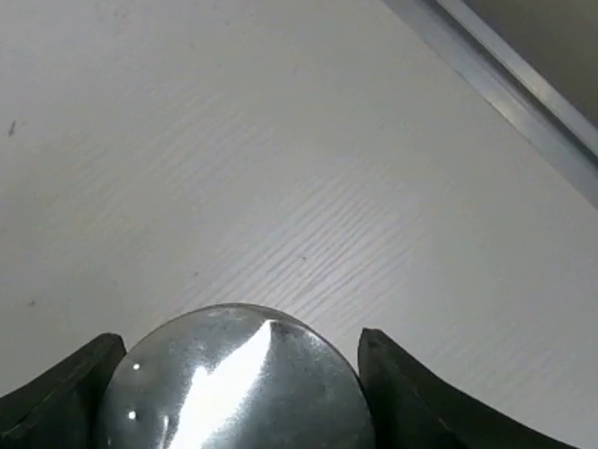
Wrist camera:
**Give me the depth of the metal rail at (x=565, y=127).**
I'd say 311 mm.

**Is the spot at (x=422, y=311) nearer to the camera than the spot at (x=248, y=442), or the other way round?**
The closer one is the spot at (x=248, y=442).

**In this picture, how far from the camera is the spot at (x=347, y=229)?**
It's about 281 mm away.

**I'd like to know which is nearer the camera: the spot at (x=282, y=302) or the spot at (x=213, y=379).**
The spot at (x=213, y=379) is nearer.

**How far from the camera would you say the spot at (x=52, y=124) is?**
The depth is 294 mm.

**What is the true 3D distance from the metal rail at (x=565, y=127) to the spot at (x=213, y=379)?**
Approximately 265 mm.

